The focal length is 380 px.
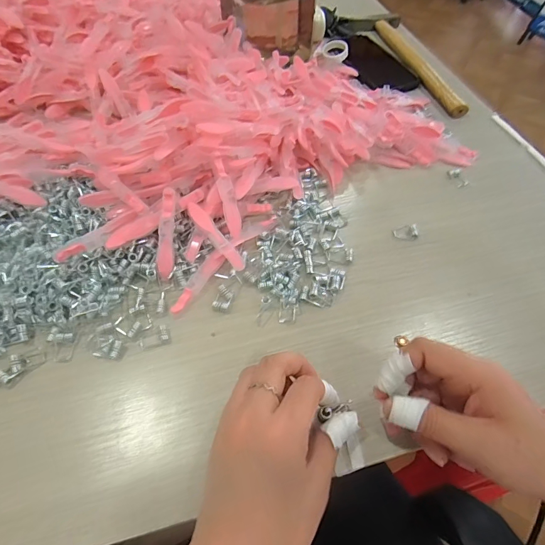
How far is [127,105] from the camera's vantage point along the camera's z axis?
43.9 cm

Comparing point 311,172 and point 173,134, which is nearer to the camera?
point 173,134

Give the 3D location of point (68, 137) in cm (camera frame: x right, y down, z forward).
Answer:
(-21.9, -14.5, 40.3)

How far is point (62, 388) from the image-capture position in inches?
10.96

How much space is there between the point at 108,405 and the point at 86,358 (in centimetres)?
4.2

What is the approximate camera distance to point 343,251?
0.354 metres

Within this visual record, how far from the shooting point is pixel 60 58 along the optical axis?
1.457ft

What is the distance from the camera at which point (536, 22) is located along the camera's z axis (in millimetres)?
2037

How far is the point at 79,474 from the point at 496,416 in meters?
0.262

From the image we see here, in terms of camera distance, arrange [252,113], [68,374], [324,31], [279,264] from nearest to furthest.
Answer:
[68,374] → [279,264] → [252,113] → [324,31]

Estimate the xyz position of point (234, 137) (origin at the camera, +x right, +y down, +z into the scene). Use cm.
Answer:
(-3.7, -13.0, 36.1)

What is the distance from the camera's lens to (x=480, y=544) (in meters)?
0.326

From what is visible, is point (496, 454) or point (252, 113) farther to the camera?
point (252, 113)

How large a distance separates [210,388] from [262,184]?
20.1 cm

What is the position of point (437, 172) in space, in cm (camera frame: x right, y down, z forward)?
(18.4, -11.1, 41.8)

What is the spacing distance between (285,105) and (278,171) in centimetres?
6.5

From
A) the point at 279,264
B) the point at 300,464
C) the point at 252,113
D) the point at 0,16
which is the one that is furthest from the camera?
the point at 0,16

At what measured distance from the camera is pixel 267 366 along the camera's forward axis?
23.4cm

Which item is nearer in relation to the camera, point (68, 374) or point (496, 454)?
point (496, 454)

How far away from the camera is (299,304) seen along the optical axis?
12.58 inches

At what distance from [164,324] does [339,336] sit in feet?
0.472

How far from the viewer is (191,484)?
244mm

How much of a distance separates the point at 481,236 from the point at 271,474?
0.316 metres
